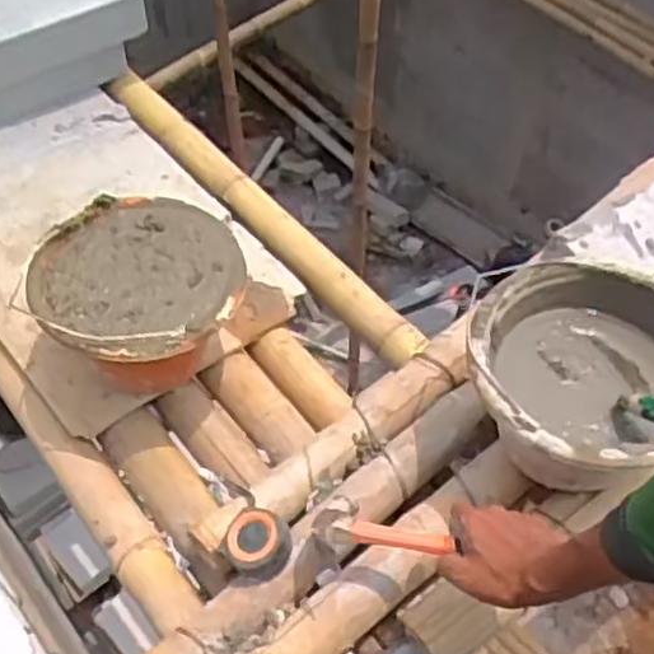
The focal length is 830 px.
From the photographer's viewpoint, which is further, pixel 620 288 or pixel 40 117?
pixel 40 117

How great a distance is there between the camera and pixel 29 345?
107.2cm

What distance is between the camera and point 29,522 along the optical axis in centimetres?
242.1

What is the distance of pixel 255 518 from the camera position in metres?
0.874

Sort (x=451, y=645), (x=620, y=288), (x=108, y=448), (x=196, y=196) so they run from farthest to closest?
(x=196, y=196)
(x=108, y=448)
(x=620, y=288)
(x=451, y=645)

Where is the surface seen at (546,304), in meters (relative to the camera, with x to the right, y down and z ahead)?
(0.238, -0.023, 0.932)

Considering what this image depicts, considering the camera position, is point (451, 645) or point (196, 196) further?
point (196, 196)

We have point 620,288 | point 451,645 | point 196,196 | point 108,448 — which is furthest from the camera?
point 196,196

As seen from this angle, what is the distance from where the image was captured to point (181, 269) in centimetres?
100.2

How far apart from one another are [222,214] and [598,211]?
1.753 ft

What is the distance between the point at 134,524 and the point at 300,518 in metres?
0.214

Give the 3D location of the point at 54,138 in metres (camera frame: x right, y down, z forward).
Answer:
(-0.448, -0.309, 1.356)

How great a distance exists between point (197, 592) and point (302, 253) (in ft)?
1.775

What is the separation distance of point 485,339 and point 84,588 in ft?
6.269

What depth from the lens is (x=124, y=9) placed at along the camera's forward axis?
1.318 m

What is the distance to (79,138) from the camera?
1.357 meters

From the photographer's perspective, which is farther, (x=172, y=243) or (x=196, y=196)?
(x=196, y=196)

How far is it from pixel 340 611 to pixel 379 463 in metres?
0.172

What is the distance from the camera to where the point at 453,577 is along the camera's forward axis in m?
0.746

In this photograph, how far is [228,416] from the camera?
3.593 ft

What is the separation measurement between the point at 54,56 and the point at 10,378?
542mm

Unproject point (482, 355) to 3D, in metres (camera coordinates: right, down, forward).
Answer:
(0.157, 0.030, 0.861)

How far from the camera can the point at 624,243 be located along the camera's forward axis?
1.008m
